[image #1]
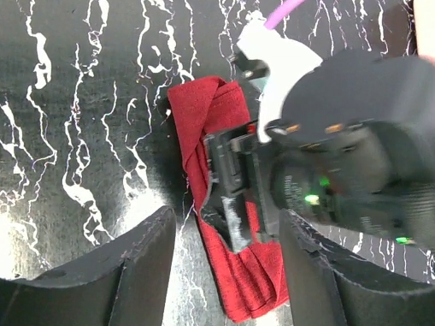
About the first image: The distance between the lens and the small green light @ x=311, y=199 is 21.8 centimetres.
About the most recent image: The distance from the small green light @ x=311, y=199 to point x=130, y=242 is 14.7 centimetres.
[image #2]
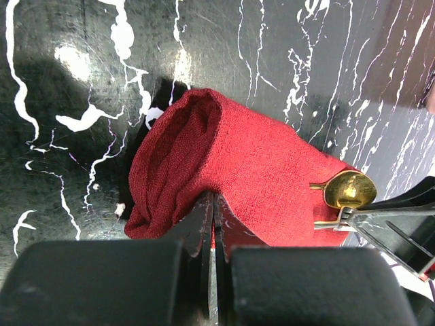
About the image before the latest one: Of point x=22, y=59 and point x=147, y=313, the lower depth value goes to point x=147, y=313.
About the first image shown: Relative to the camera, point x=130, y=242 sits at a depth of 10.1 centimetres.
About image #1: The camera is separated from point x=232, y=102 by 36.6 centimetres.
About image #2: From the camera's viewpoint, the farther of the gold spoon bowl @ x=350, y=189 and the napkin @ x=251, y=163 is the gold spoon bowl.
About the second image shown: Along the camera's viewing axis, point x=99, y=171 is 11.5 centimetres out.
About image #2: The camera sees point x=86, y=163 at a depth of 10.9 centimetres.
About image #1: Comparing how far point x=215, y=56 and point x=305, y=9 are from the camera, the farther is point x=305, y=9.
